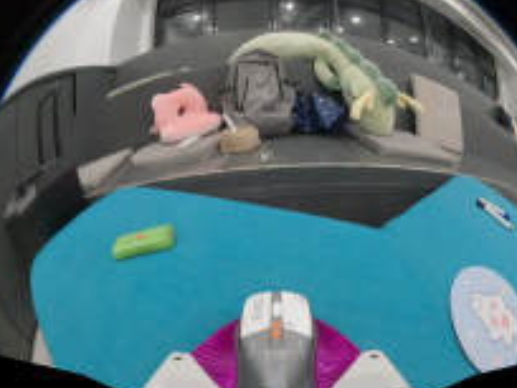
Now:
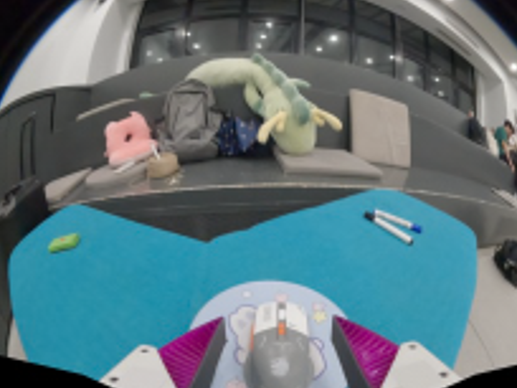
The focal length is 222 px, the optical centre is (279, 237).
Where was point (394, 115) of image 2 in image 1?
[448, 101]
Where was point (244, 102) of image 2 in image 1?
[315, 78]
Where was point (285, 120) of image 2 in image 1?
[373, 99]
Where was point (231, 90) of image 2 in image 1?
[299, 64]
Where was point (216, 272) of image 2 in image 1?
[428, 263]
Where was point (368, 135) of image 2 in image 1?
[430, 119]
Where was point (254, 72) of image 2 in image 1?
[326, 47]
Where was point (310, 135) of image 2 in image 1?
[390, 116]
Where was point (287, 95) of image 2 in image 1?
[369, 74]
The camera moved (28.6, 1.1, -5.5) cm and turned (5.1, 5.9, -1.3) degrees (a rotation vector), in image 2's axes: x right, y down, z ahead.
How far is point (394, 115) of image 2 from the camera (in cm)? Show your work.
Match in image 1: (448, 101)
Lens distortion: too large to triangulate
Depth by eye ≈ 113.6 cm
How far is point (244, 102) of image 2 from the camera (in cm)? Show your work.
Match in image 1: (315, 78)
Lens distortion: too large to triangulate
Depth by eye ≈ 102.8 cm
